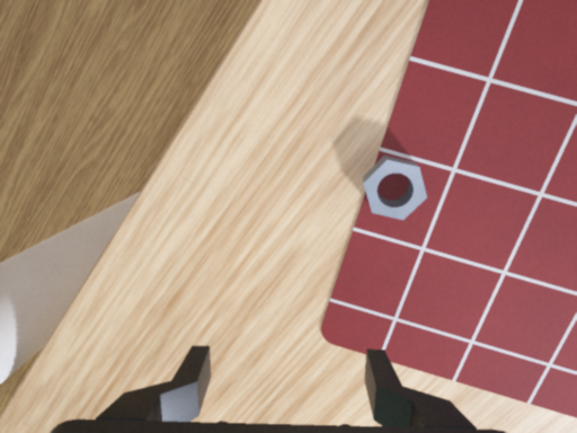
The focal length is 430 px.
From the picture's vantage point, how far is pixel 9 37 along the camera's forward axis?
1060 mm

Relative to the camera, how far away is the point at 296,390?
1.028ft

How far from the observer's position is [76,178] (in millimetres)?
1148

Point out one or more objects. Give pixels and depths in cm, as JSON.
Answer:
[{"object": "nut", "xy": [401, 203], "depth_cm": 25.1}]

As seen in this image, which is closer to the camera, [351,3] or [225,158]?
[351,3]

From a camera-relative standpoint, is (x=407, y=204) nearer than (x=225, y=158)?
Yes

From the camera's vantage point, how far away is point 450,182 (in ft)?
0.838

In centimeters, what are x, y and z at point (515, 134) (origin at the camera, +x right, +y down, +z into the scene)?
(13.0, -4.7, 24.4)

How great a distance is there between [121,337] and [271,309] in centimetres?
11.8

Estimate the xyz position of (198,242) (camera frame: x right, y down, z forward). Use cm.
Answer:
(-6.1, 1.8, 28.9)

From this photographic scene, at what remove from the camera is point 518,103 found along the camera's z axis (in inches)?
9.39

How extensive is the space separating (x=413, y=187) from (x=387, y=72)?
0.221ft

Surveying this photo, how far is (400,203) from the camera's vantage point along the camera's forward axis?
9.90 inches

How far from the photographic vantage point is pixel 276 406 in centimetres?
31.9

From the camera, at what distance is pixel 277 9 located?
241mm

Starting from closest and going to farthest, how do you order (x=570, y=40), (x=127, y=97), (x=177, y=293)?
(x=570, y=40) → (x=177, y=293) → (x=127, y=97)

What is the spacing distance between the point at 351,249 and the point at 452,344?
0.313 feet

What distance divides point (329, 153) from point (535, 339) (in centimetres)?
18.2
